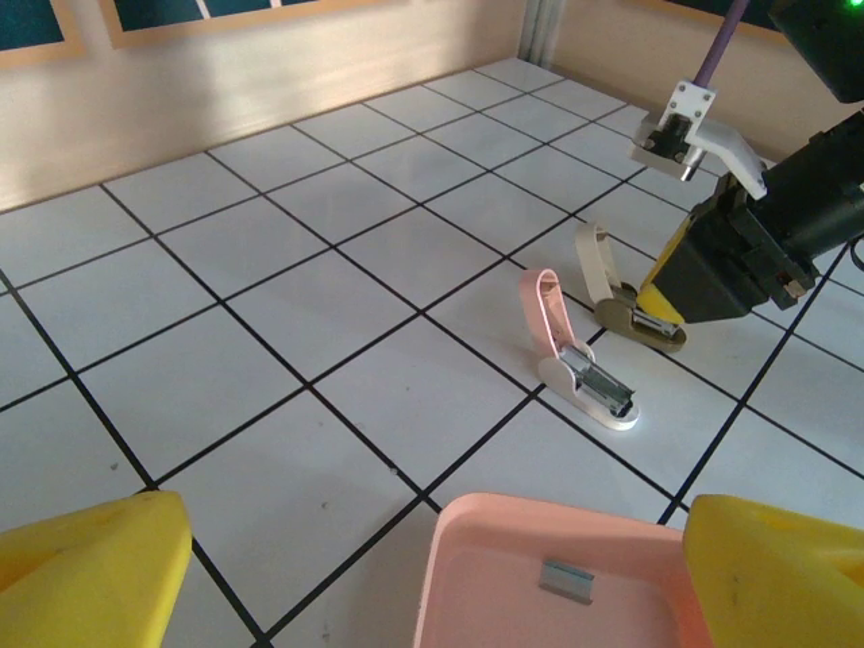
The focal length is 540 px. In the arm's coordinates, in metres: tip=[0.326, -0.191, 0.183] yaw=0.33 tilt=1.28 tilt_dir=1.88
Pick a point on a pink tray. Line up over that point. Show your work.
Pink tray: at (466, 533)
Where the gripper would land: below the image
Gap right in the image ≈ 0.029 m
Gap up in the image ≈ 0.075 m
Image right, in the arm's axes = (cos(yaw), sin(yaw)) = (cos(0.33), sin(0.33)) = (0.946, 0.324)
Image up, in the arm's axes = (-sin(yaw), cos(yaw)) = (-0.324, 0.946)
Move = gap right * image right + gap up * image up = 0.029 * (0.946, 0.324) + 0.075 * (-0.324, 0.946) = (0.003, 0.080) m
Target = tip + move = (0.326, -0.191) + (0.003, 0.080) = (0.329, -0.111) m
Length of the move = sqrt(0.003^2 + 0.080^2) = 0.080 m
Lined up to begin with (within 0.02 m)? 0.080 >= 0.02, so no
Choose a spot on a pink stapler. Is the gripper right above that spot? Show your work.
Pink stapler: at (583, 367)
Where the gripper would land: below the image
Gap right in the image ≈ 0.106 m
Gap up in the image ≈ 0.183 m
Image right, in the arm's axes = (cos(yaw), sin(yaw)) = (cos(0.33), sin(0.33)) = (0.946, 0.324)
Image up, in the arm's axes = (-sin(yaw), cos(yaw)) = (-0.324, 0.946)
Move = gap right * image right + gap up * image up = 0.106 * (0.946, 0.324) + 0.183 * (-0.324, 0.946) = (0.041, 0.207) m
Target = tip + move = (0.326, -0.191) + (0.041, 0.207) = (0.367, 0.016) m
Length of the move = sqrt(0.041^2 + 0.207^2) = 0.211 m
Lined up (within 0.02 m)? 0.211 >= 0.02, so no
